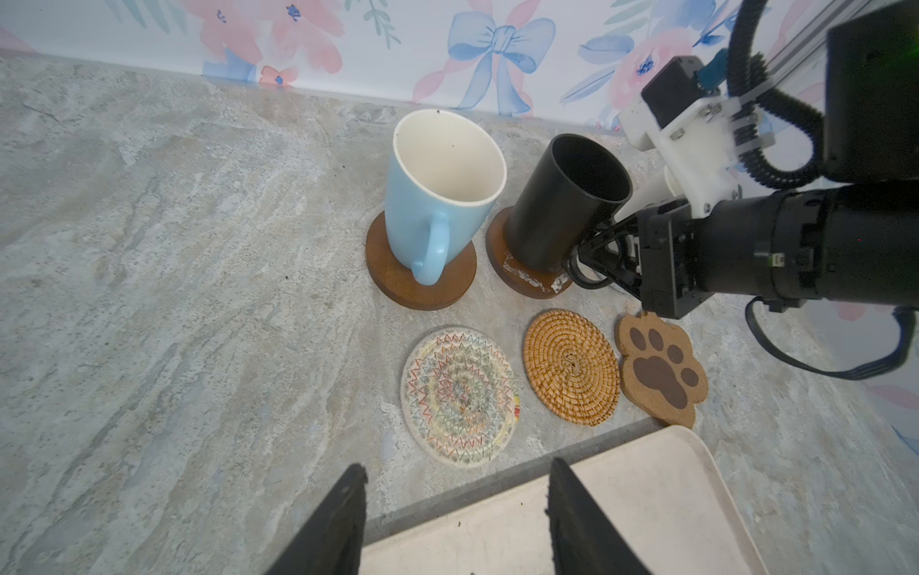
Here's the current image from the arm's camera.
* **the rattan coaster at (569,360)/the light blue cup closer to camera:** the light blue cup
* **Euclidean distance the light blue cup at (448,168) to the plain brown disc at (394,278):** 9.9 cm
* **estimated depth of the black mug:** 27.9 cm
* **width (the black mug):** 7.1 cm
